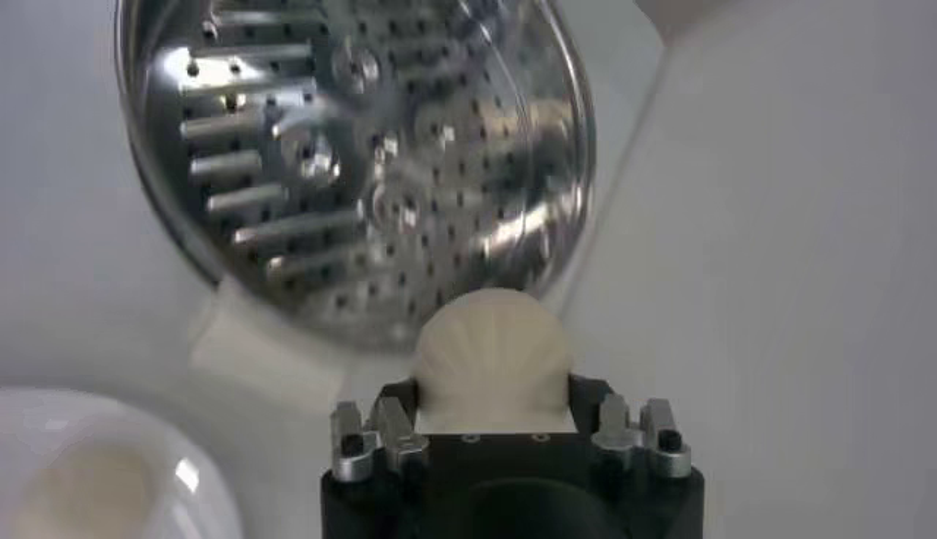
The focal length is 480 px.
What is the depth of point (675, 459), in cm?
14.7
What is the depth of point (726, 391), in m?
0.43
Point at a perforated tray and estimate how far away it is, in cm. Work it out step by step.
Position in the image: (352, 148)
Endpoints: (139, 175), (593, 175)
Size in the image = 593 − 139 = 454 px
True size ≈ 29.2 cm
Depth = focal length × true size ÷ size in the image = 480 × 29.2 ÷ 454 = 30.9 cm
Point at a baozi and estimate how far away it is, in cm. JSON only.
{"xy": [492, 350], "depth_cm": 22.5}
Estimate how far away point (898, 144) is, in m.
0.43
